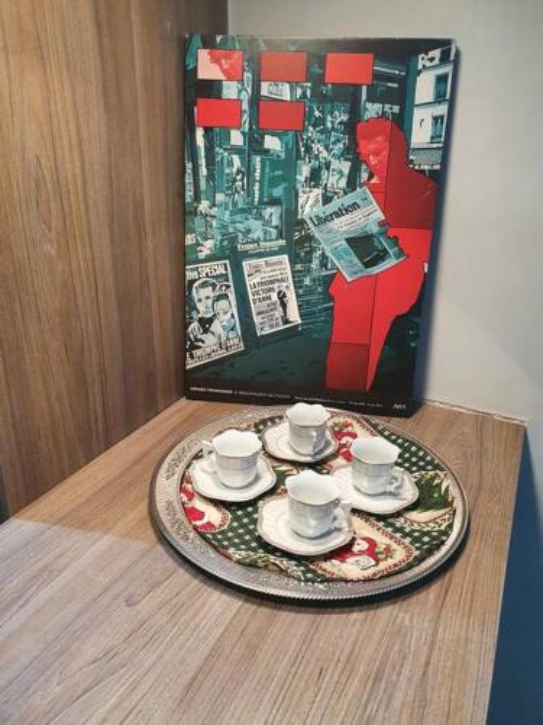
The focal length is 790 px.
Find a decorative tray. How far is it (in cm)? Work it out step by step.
Location: (330, 572)
Edge pixels: (151, 508), (464, 528)
Apparent span = √((464 − 151)² + (528 − 508)²) = 314 px
Actual span ≈ 37.9 cm
Depth = focal length × actual span ÷ apparent span = 790 × 37.9 ÷ 314 = 95.4 cm
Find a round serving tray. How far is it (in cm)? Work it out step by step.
Location: (264, 577)
Edge pixels: (151, 499), (443, 563)
Apparent span = √((443 − 151)² + (563 − 499)²) = 299 px
Actual span ≈ 35.5 cm
Depth = focal length × actual span ÷ apparent span = 790 × 35.5 ÷ 299 = 93.8 cm
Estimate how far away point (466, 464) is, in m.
1.141
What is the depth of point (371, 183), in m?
1.203
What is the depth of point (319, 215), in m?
1.230
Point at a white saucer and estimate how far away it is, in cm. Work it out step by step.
Location: (287, 535)
Edge pixels: (258, 515), (342, 545)
Apparent span = √((342 − 258)² + (545 − 515)²) = 89 px
Actual span ≈ 10.8 cm
Depth = focal length × actual span ÷ apparent span = 790 × 10.8 ÷ 89 = 95.9 cm
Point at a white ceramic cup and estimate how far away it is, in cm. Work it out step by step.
Location: (316, 505)
Edge pixels: (291, 476), (338, 528)
Apparent span = √((338 − 291)² + (528 − 476)²) = 70 px
Actual span ≈ 8.3 cm
Depth = focal length × actual span ÷ apparent span = 790 × 8.3 ÷ 70 = 93.7 cm
